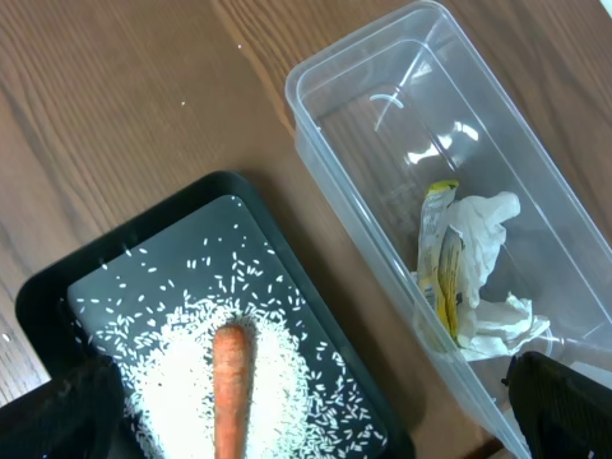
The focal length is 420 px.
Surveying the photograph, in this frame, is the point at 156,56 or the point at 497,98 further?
the point at 156,56

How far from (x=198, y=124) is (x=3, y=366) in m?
0.244

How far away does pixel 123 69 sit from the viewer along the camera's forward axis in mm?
357

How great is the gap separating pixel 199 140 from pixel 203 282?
0.121 meters

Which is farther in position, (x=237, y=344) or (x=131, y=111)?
(x=131, y=111)

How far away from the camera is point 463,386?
11.10 inches

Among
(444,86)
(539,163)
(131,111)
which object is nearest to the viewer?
(539,163)

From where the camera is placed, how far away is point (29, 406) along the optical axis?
0.233 ft

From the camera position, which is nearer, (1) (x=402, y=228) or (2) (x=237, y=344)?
(2) (x=237, y=344)

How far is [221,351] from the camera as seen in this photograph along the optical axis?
31.3 cm

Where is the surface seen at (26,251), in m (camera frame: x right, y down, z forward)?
(-0.222, 0.018, 0.330)

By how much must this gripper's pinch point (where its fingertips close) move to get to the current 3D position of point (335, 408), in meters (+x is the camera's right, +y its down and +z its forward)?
(0.024, 0.113, 0.242)

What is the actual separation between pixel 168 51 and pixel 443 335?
0.321 m

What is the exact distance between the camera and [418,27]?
0.973 feet

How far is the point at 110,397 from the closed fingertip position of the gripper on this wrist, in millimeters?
45

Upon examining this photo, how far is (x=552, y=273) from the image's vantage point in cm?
33.2

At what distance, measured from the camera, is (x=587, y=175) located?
1.292 feet

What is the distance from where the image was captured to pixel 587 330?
12.98 inches

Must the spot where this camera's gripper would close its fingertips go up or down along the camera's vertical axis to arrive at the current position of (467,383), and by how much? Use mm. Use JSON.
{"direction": "down", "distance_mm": 64}

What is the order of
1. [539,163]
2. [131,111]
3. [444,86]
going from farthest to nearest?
[131,111]
[444,86]
[539,163]

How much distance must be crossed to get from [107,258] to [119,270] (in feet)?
0.046

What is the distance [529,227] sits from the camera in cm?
32.8

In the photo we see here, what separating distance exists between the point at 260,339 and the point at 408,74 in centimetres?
25.6

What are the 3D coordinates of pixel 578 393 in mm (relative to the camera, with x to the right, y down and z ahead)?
(47, 28, 69)

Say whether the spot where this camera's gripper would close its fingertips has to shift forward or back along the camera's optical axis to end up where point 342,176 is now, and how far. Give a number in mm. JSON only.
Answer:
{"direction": "forward", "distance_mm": 169}

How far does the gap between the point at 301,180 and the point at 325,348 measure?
0.144 metres

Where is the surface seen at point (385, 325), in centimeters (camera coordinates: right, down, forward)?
(6.8, 8.2, 35.2)
